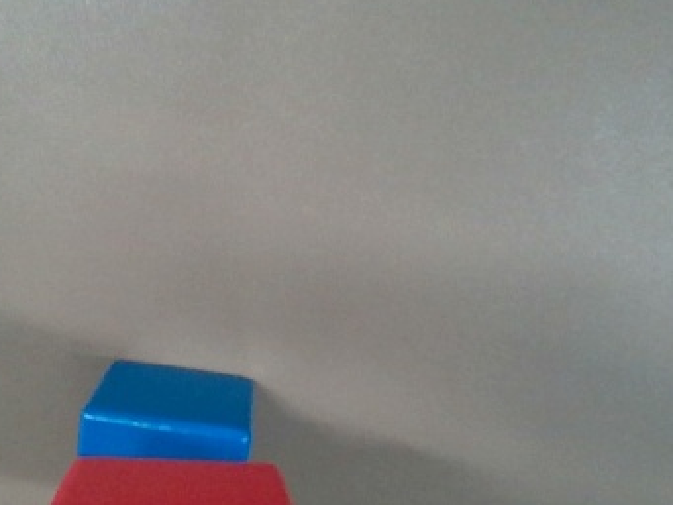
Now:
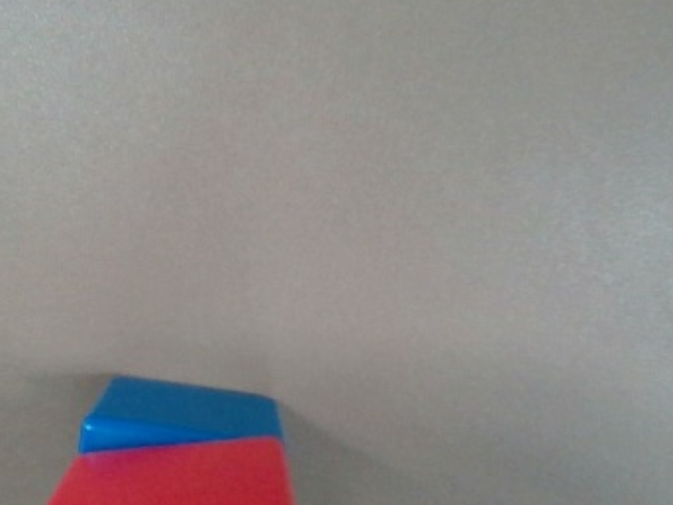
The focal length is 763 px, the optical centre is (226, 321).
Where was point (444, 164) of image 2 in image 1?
[403, 170]
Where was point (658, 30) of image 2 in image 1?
[600, 45]
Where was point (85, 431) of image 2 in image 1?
[84, 419]
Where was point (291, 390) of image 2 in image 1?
[269, 369]
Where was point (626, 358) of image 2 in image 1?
[568, 340]
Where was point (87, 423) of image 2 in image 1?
[86, 412]
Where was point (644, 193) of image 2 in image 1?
[585, 194]
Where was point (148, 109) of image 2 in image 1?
[138, 126]
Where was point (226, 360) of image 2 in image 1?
[212, 344]
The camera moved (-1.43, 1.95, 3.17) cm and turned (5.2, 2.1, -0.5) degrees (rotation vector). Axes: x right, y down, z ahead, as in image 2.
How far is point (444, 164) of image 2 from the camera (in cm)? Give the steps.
Match in image 1: (403, 170)
Lens distortion: small
Corrected for the turn = (403, 170) rotated by (-5.2, -2.1, 0.5) degrees = (373, 243)
Parallax in y = 243 - 164 = 79 px
Pixels from centre = 243 - 321 = -78 px
Depth = (focal length · move down - pixels from centre · move ahead) / parallax = (763 · 1.95 - (-78) · 3.17) / 79 = (1487.85 - (-247.26)) / 79 = 1735.11 / 79 = 22.0 cm
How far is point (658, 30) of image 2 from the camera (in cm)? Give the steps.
Match in image 1: (600, 45)
Lens distortion: small
Corrected for the turn = (600, 45) rotated by (-5.2, -2.1, 0.5) degrees = (558, 128)
Parallax in x = 558 - 658 = -100 px
Pixels from centre = 558 - 226 = 332 px
Depth = (focal length · move right - pixels from centre · move ahead) / parallax = (763 · (-1.43) - 332 · 3.17) / (-100) = (-1091.09 - 1052.44) / (-100) = -2143.53 / (-100) = 21.4 cm
